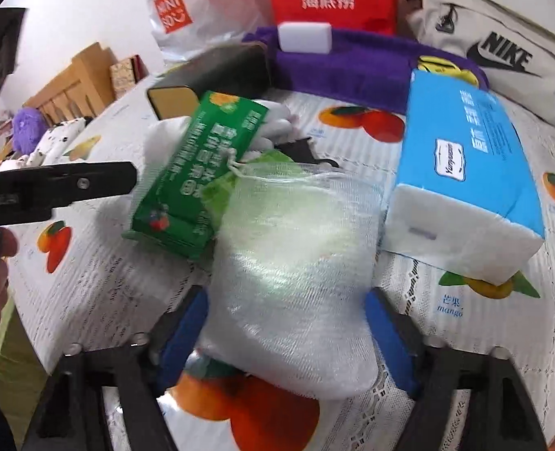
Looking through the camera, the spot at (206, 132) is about 17 centimeters away.
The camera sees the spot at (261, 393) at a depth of 11 centimeters.
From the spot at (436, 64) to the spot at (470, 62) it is 8 centimeters.
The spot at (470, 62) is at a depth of 23 centimeters.
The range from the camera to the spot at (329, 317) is 10 centimeters.
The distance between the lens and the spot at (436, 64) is 24 centimeters.
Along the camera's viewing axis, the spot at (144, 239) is 16 centimeters out.
